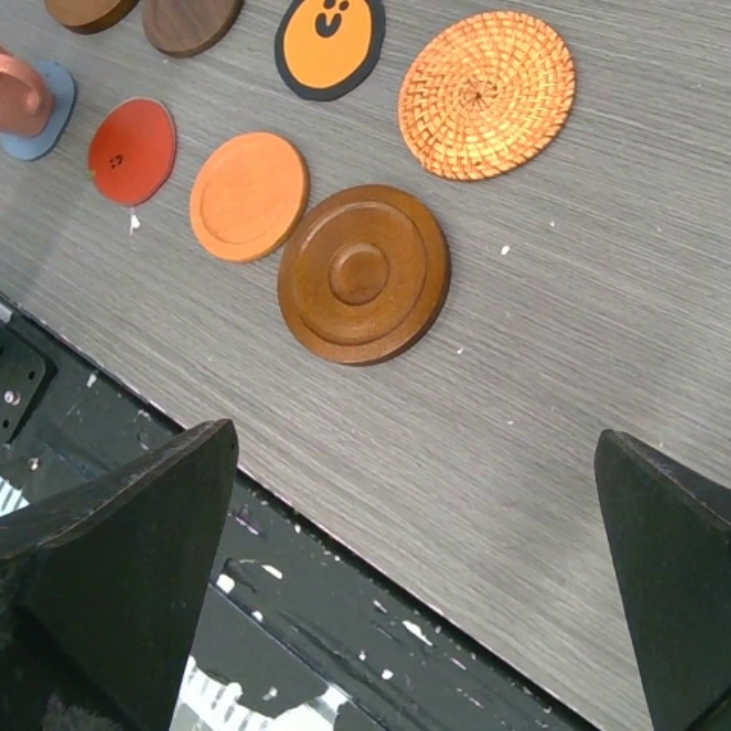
By how much, and which way, is the orange coaster at (x=250, y=183) off to the side of the gripper? Give it in centimeters. Tell me briefly.
Maybe 11.2 centimetres left.
left or right to line up w/ the black-and-orange coaster at (x=312, y=44)? Tell me briefly.
Left, judging by the image.
How far in front of the tool tip does the orange coaster at (x=250, y=183) sit along the approach axis, ignoring sideways offset? Give it in centimeters. Tell me briefly.
The orange coaster at (x=250, y=183): 28.8 centimetres.
Forward gap along the approach axis between gripper tips and the black-and-orange coaster at (x=312, y=44)? Give it in centimeters. Tell me briefly.
Roughly 36.6 centimetres ahead of the tips.
